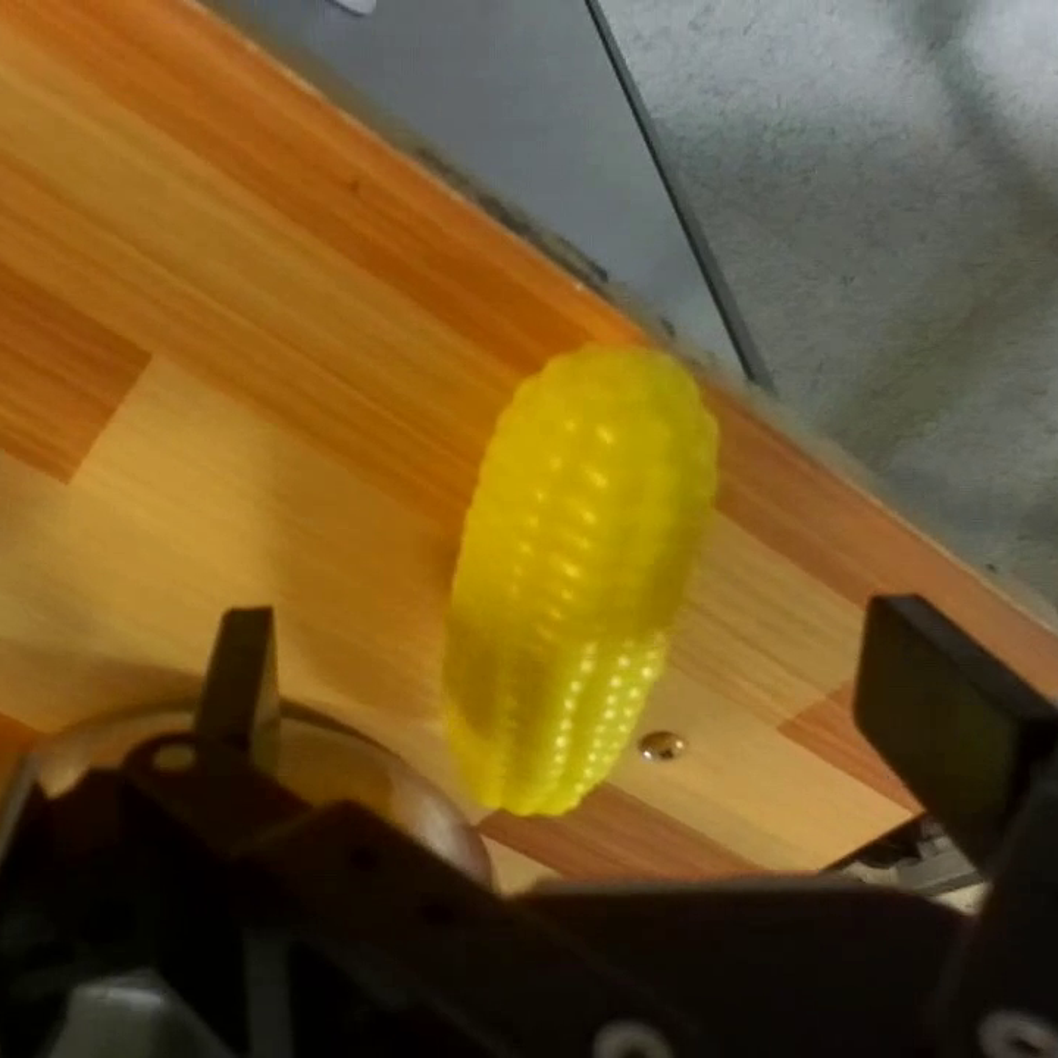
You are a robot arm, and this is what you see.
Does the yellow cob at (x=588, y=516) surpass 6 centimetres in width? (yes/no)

No.

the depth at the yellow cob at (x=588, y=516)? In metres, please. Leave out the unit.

0.142

